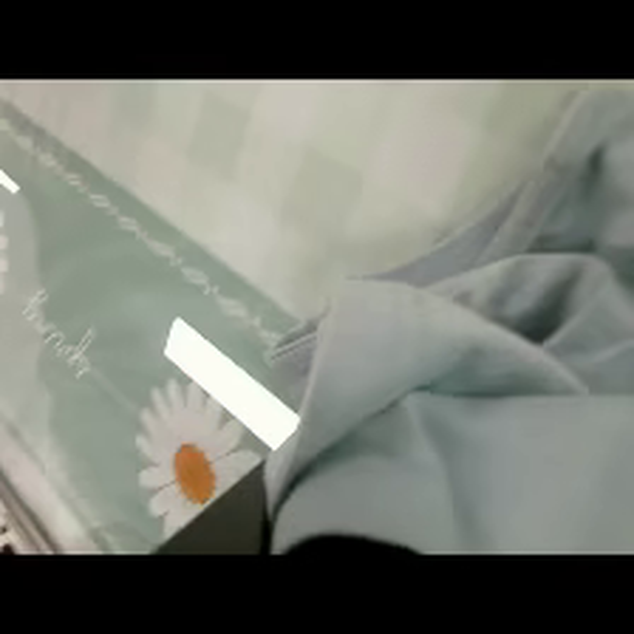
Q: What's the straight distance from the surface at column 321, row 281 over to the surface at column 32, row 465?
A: 35.8 cm.
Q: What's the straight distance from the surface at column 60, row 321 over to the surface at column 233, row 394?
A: 19.0 cm.
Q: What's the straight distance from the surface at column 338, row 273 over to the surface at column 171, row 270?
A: 12.7 cm.
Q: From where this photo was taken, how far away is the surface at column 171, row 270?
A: 39.1 cm.
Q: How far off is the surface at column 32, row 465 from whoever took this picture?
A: 55.4 cm.
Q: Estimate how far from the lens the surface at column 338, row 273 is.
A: 30.5 cm.
